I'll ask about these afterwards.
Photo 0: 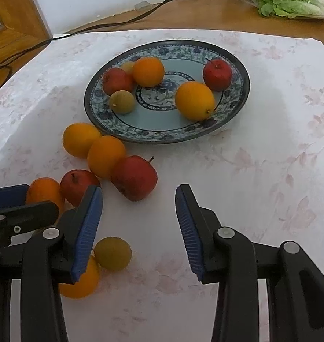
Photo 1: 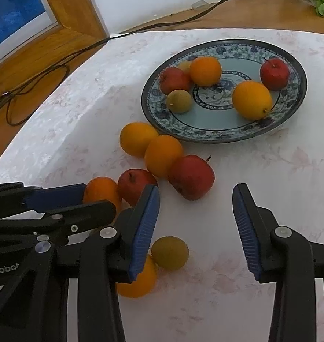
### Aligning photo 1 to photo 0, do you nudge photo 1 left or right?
Left

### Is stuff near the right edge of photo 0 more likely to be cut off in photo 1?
Yes

